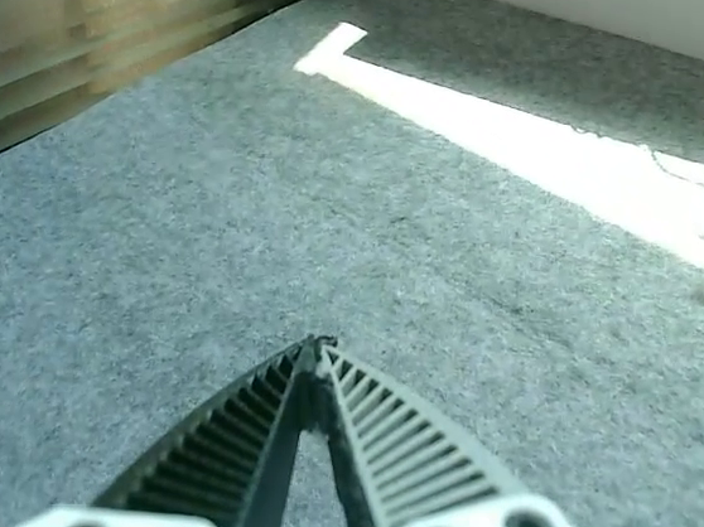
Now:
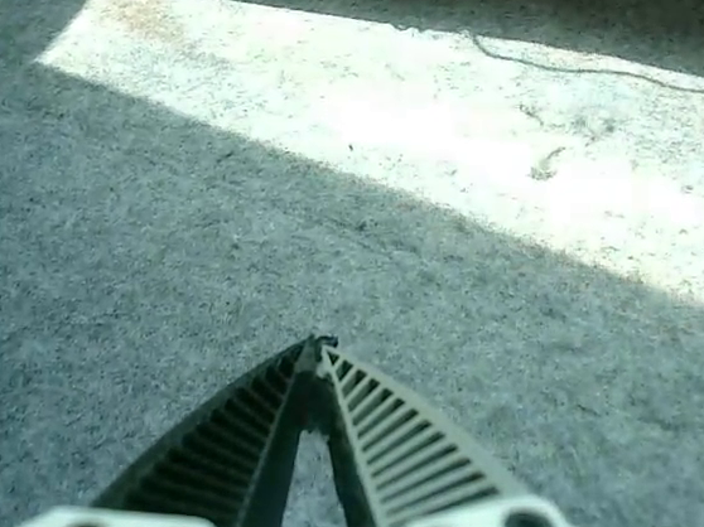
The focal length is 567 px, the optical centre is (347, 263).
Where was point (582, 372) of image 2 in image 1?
out of view
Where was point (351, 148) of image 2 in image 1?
[517, 234]
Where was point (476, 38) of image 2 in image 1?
[654, 153]
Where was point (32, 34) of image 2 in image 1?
[248, 83]
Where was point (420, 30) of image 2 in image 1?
[598, 137]
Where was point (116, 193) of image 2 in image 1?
[299, 232]
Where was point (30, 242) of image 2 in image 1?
[222, 259]
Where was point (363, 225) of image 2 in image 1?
[520, 309]
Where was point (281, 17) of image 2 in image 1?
[467, 103]
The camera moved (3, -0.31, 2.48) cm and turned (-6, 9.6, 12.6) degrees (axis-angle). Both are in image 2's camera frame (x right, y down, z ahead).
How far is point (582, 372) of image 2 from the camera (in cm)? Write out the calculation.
Match in image 1: out of view, so can't triangulate
Depth ≈ 22.0 cm
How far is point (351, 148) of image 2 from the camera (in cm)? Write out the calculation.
Match in image 1: (517, 234)
Lens distortion: small
Corrected for the turn = (517, 234) rotated by (6, -9.6, -12.6) degrees = (403, 151)
Parallax in x = 403 - 351 = 52 px
Pixels from centre = 403 - 347 = 56 px
Depth = (focal length · move right - pixels from centre · move ahead) / parallax = (567 · 3 - 56 · 2.48) / 52 = (1701 - 138.88) / 52 = 1562.12 / 52 = 30.0 cm
